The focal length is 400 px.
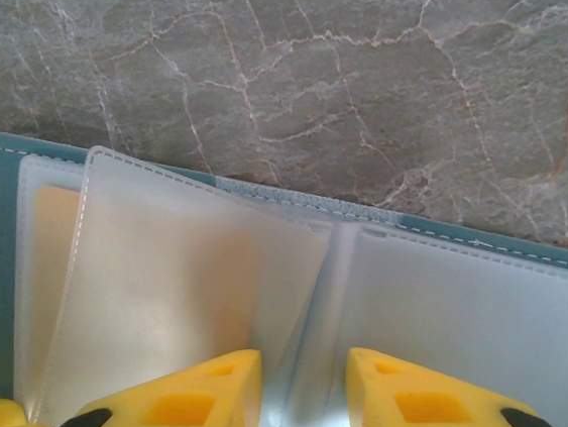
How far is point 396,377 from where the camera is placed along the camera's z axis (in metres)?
0.07

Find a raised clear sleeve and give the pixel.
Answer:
(178, 272)

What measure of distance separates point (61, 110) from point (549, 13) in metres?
0.11

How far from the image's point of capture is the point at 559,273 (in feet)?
0.26

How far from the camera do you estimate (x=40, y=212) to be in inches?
3.76

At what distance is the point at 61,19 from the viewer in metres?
0.10

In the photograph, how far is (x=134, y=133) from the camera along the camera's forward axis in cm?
9.7

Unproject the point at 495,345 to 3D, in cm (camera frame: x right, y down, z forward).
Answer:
(4.6, 2.8, 8.2)

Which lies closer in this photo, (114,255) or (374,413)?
(374,413)

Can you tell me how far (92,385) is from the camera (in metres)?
0.10

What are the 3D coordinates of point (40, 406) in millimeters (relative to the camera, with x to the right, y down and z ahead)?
(-63, 50, 103)

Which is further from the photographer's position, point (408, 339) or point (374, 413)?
point (408, 339)

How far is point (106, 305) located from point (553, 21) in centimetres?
11.5

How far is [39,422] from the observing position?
0.342ft

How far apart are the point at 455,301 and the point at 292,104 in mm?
56

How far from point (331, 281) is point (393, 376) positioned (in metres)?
0.02

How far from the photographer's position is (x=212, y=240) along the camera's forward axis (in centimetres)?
8.8
